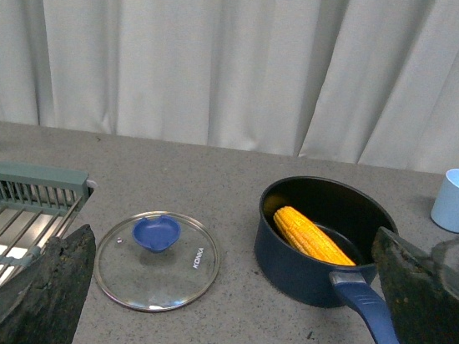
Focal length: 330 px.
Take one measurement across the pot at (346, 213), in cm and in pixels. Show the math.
True size ≈ 14.9 cm
Opposite edges: (318, 306), (386, 212)
Size in the image = √((386 − 318)² + (306 − 212)²) = 116 px
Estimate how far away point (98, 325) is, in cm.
36.9
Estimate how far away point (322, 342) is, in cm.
36.6
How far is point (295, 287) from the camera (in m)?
0.397
